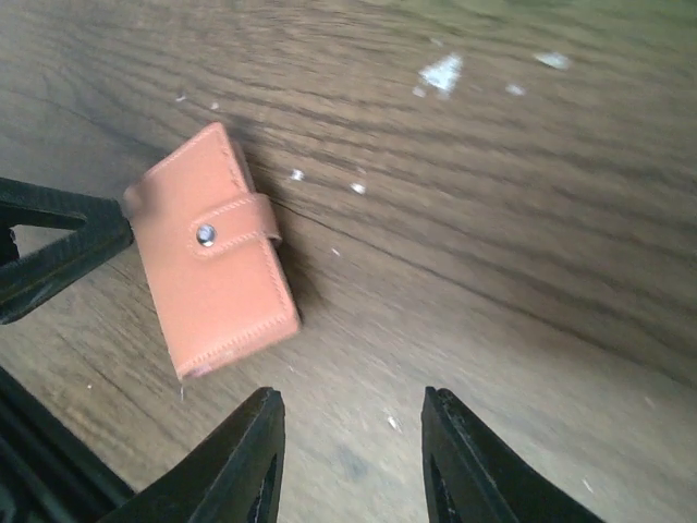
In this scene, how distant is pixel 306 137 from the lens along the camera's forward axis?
8.02 inches

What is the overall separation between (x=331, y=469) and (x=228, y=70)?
207 millimetres

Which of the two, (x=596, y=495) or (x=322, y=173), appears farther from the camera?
(x=322, y=173)

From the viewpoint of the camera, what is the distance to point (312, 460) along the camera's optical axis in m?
0.193

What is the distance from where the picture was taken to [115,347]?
251 mm

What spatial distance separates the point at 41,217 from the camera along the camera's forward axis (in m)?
0.192

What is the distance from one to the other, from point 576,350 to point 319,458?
11.7cm

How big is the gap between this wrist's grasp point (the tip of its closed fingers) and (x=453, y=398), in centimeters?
2.3

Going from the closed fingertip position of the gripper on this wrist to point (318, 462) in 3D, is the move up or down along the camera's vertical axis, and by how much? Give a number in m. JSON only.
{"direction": "down", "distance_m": 0.056}

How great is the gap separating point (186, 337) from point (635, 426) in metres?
0.182

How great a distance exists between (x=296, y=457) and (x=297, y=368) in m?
0.041

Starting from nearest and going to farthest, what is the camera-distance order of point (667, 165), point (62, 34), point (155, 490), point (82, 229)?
point (155, 490)
point (667, 165)
point (82, 229)
point (62, 34)

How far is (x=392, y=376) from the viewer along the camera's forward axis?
17.9 centimetres

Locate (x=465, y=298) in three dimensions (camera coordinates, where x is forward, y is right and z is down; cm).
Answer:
(16.8, 4.7, 1.4)

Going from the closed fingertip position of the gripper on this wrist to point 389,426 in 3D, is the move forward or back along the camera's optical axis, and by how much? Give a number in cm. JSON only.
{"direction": "forward", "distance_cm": 8.3}

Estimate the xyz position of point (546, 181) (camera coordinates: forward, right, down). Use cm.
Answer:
(15.9, 7.5, -3.0)

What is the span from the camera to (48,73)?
0.970ft

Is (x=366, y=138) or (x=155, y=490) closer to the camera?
(x=155, y=490)

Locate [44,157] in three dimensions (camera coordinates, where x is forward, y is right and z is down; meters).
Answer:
(0.291, -0.210, -0.072)

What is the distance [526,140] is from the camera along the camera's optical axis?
162 mm

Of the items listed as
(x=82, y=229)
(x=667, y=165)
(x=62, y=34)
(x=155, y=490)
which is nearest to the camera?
(x=155, y=490)

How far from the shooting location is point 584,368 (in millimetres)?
150

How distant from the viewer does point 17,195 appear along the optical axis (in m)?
0.176

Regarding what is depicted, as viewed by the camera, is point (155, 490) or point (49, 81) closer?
point (155, 490)

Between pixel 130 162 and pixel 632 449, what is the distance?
0.925ft

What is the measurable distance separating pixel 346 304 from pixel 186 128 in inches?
5.43

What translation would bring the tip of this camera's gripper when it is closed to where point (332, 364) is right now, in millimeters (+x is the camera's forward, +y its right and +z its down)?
(96, -8, 12)
